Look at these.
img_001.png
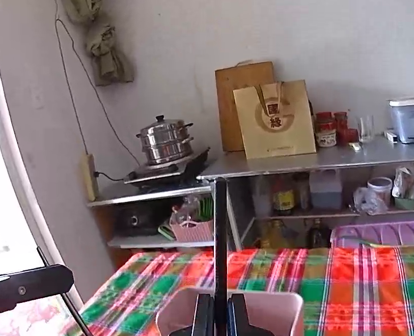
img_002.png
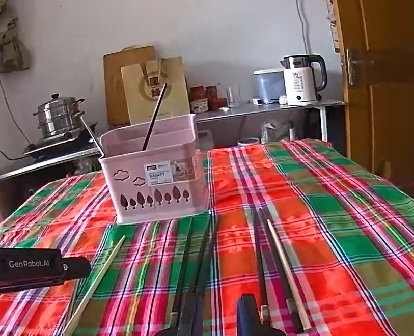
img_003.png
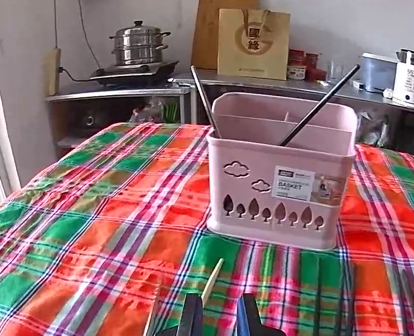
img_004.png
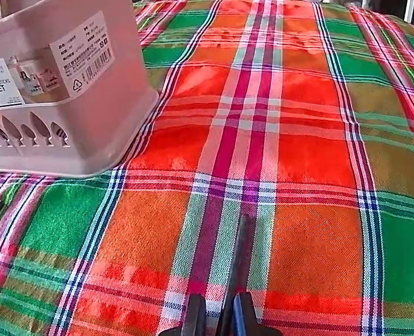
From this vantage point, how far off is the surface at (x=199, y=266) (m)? It's 0.13 m away.
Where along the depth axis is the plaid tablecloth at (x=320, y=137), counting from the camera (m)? It's 0.18 m away.
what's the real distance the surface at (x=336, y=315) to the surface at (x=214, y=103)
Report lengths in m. About 0.16 m apart.
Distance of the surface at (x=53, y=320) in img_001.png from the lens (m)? Its depth is about 1.59 m.
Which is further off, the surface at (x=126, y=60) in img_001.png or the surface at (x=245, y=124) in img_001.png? The surface at (x=126, y=60) in img_001.png, by depth.
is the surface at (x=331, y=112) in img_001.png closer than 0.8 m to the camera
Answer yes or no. No.
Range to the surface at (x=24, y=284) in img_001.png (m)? Approximately 0.15 m.
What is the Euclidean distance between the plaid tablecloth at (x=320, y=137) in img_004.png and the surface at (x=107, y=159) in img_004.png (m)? Looks like 0.13 m.
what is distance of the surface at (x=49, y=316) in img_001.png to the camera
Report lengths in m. The depth is 1.64 m.
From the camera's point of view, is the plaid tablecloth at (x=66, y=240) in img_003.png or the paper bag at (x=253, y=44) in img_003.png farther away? The paper bag lies farther out.
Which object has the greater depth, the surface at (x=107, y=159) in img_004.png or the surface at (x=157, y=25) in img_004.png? The surface at (x=157, y=25) in img_004.png, it's more distant.
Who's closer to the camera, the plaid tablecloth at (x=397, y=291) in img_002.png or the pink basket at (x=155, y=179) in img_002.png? The plaid tablecloth, I think.
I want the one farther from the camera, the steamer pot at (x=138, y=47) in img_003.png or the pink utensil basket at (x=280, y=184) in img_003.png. The steamer pot sits farther back.
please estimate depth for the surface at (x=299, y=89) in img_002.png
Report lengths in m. 1.37 m or so.
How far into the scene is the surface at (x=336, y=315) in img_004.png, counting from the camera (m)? Looks like 0.11 m.
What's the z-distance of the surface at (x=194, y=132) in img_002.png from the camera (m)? 0.46 m or so.
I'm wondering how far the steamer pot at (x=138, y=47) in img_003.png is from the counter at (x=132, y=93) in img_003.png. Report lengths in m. Around 0.27 m, point to point.
